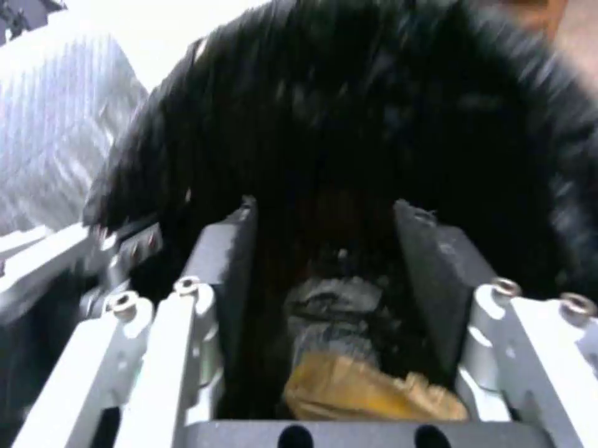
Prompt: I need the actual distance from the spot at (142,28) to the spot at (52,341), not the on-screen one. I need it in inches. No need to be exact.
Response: Around 19 inches.

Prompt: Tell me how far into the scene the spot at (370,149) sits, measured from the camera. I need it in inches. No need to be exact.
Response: Around 9 inches.

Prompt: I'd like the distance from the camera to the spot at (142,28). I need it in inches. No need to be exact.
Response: Around 20 inches.

